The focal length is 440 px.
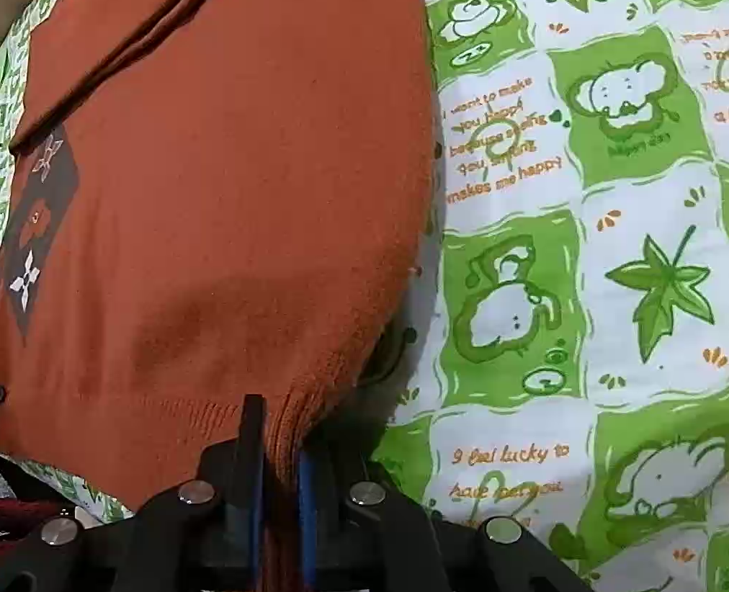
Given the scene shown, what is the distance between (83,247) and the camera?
217 mm

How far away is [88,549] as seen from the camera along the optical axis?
56 mm

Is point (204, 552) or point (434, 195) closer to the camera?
point (204, 552)

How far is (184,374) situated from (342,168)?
0.302 feet

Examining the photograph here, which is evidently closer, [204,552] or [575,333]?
[204,552]

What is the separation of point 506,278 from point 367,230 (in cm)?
4.0

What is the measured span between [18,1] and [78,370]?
607 mm

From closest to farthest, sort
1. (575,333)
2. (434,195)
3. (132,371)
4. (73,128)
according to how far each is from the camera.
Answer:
1. (575,333)
2. (434,195)
3. (132,371)
4. (73,128)

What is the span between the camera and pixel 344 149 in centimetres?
13.0

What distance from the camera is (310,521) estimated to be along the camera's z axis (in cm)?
7.2

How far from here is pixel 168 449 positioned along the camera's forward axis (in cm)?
14.8

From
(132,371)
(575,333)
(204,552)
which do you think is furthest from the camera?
(132,371)

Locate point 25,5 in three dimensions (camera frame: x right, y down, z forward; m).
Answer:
(-0.468, -0.437, 0.393)

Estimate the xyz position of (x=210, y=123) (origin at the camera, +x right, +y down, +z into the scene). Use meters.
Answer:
(-0.063, -0.074, 0.170)

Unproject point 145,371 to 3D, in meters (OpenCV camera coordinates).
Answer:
(-0.089, 0.032, 0.163)

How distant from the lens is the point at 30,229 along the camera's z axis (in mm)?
280

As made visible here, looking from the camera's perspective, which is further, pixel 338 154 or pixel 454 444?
pixel 338 154

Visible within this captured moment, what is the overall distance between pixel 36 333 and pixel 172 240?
173 mm

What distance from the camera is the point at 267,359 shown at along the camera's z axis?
13.1cm

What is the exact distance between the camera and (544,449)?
0.301 ft

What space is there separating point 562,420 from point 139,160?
8.50 inches

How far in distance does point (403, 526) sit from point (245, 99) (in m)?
0.16

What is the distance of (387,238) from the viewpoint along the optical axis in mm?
115
